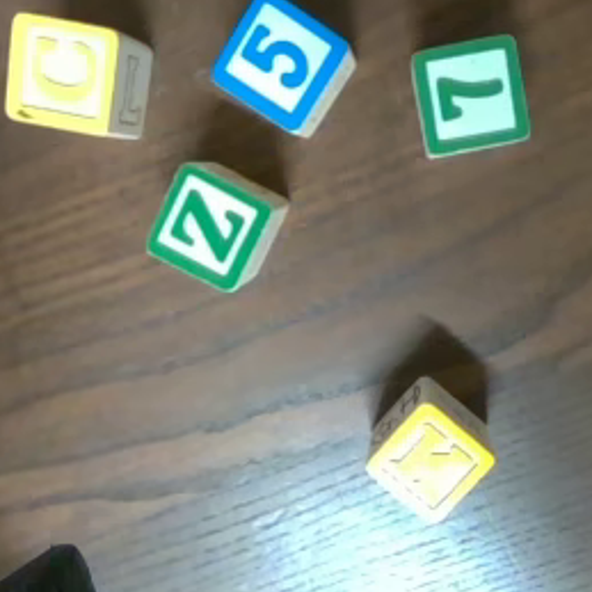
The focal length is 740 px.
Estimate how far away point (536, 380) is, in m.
0.261
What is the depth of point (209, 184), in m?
0.218
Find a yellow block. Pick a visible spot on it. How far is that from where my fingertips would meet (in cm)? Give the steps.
Where the fingertips would meet: pixel (407, 589), depth ≈ 9.5 cm
Yellow block: pixel (428, 467), depth ≈ 23.4 cm
Forward = object depth − fingertip depth = 23.4 − 9.5 = 13.9 cm
Right of the fingertips ≈ 0.7 cm
Down from the fingertips ≈ 1.3 cm
Straight-line distance = √(forward² + right² + down²) = √(13.9² + 0.7² + 1.3²) = 14.0 cm
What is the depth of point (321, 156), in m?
0.247
